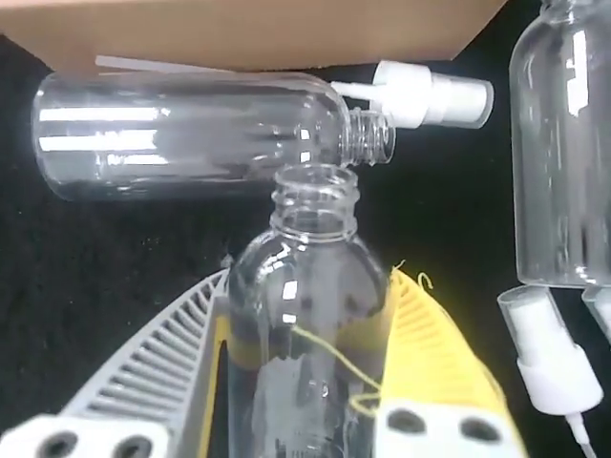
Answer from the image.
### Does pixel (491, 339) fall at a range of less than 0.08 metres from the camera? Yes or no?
no

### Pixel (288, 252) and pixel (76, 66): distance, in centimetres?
10.6 centimetres

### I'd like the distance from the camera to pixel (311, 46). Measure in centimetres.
14.1 centimetres

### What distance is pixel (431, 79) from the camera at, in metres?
0.139 metres

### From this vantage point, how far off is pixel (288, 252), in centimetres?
10.7 centimetres

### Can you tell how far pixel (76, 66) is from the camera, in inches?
5.9 inches

